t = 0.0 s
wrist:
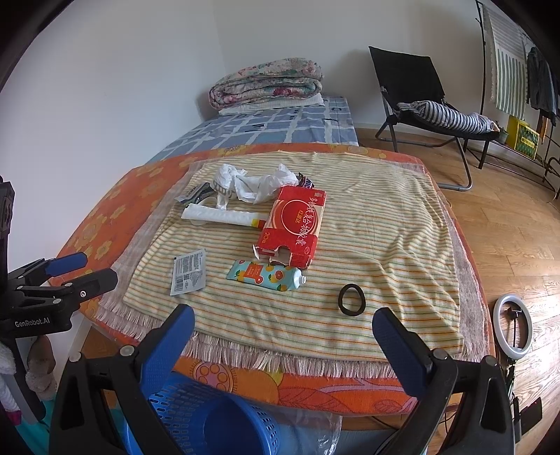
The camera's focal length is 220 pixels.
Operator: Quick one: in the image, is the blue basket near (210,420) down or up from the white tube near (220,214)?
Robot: down
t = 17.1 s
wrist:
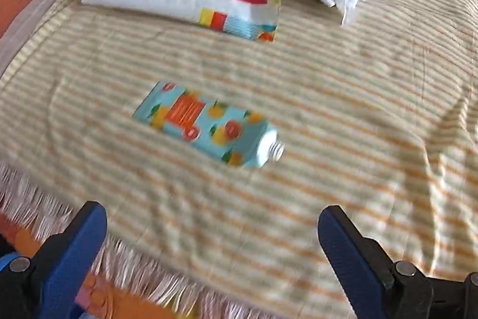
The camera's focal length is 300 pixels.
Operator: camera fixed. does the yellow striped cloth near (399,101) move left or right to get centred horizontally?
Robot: left
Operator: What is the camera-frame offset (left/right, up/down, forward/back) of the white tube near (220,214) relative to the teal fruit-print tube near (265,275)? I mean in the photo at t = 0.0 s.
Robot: 8.5 cm left, 9.2 cm up and 7.5 cm forward
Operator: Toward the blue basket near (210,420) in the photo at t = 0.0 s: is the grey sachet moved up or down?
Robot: down
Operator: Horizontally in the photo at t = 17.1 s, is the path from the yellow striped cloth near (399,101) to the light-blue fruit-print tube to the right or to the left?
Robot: left
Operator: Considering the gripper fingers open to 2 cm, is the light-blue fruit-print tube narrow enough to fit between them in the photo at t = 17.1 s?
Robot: no
